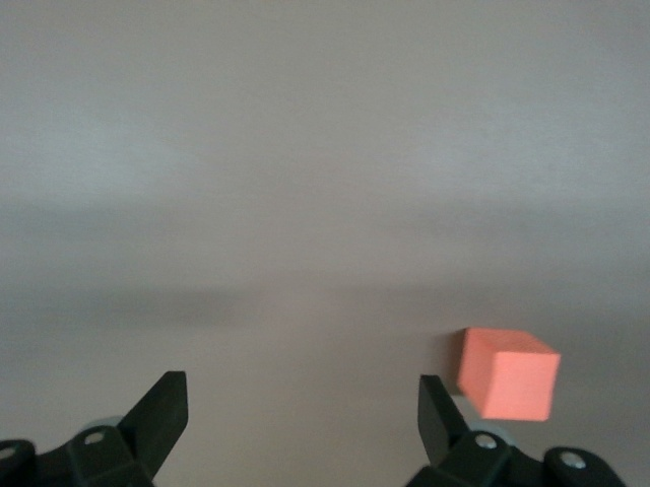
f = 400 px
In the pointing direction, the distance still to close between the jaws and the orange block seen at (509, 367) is 0.17 m.
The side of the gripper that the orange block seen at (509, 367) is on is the right.
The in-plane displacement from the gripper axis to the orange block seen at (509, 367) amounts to 0.17 m right and 0.06 m down.
